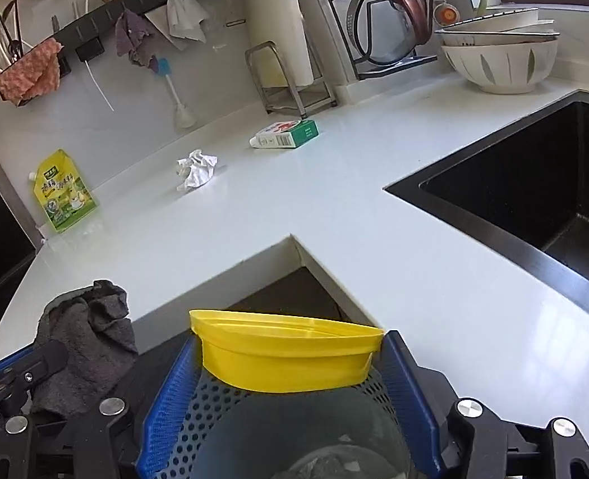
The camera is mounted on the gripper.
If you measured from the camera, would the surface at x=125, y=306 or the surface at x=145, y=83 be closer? surface at x=125, y=306
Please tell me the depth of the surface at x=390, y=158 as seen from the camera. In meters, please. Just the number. 0.364
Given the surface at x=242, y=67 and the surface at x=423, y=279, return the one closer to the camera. surface at x=423, y=279
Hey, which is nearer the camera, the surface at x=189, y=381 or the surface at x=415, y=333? surface at x=189, y=381
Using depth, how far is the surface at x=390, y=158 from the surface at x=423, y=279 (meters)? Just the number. 0.198
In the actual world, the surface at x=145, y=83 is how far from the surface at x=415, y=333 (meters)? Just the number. 0.783
